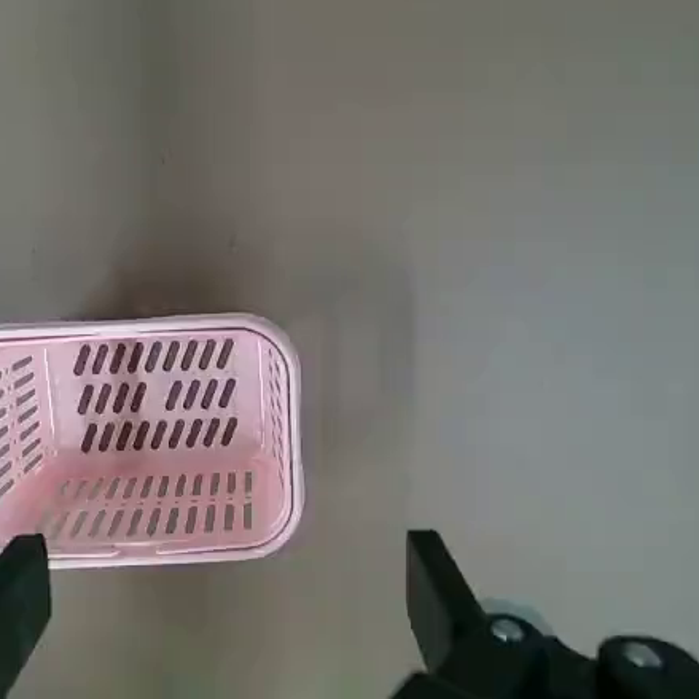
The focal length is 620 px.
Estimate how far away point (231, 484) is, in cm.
59.7
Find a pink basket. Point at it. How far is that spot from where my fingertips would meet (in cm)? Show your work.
Where the fingertips would meet: pixel (232, 535), depth: about 15.6 cm
Pink basket: pixel (139, 443), depth: about 63.7 cm
Forward = object depth - fingertip depth = 63.7 - 15.6 = 48.1 cm
Right of the fingertips: about -12.3 cm
Down from the fingertips: about 7.3 cm
Total distance = sqrt(forward^2 + right^2 + down^2) = sqrt(48.1^2 + (-12.3)^2 + 7.3^2) = 50.2 cm
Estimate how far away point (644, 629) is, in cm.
67.0
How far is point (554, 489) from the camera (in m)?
0.647
